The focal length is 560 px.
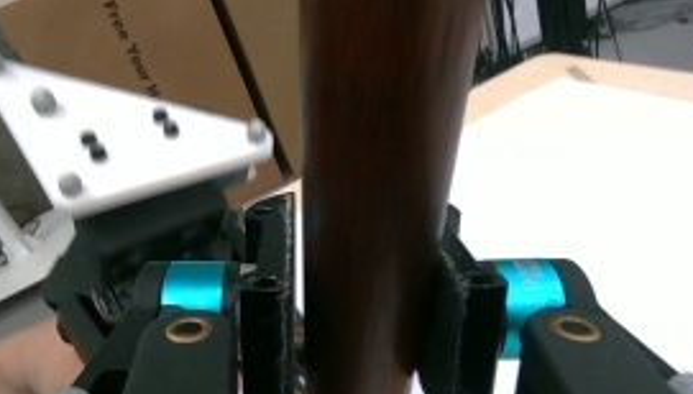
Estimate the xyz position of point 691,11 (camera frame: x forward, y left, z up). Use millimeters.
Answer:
(2373, -1359, 733)

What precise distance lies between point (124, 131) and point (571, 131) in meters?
0.454

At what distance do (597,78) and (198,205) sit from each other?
585mm

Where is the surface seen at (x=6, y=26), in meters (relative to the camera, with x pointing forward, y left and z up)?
(1.597, 1.028, 0.517)

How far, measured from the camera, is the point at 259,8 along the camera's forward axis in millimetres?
1876

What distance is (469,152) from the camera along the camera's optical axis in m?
0.546

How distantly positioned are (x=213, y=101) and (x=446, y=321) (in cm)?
195.3

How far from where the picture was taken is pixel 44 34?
164.4 centimetres

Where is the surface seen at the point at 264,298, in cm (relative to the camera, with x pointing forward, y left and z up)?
(7.5, 1.1, -1.4)

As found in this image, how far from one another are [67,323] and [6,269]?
2344mm

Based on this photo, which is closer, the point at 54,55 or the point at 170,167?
the point at 170,167

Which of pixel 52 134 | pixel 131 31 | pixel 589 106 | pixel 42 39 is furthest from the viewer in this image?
pixel 131 31

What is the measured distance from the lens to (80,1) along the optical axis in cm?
166.2

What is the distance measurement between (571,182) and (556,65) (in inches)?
11.74

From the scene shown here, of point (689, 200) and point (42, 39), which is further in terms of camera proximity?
point (42, 39)

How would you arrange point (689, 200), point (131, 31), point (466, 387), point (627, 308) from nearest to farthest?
1. point (466, 387)
2. point (627, 308)
3. point (689, 200)
4. point (131, 31)

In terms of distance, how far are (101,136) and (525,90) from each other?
1.901 ft

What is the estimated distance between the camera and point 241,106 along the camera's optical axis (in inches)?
78.51

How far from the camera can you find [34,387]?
0.745ft

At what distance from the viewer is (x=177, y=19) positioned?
1.805m

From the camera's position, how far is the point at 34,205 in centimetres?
258.0

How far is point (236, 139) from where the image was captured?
15.5 cm

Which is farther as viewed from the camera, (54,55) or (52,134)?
(54,55)
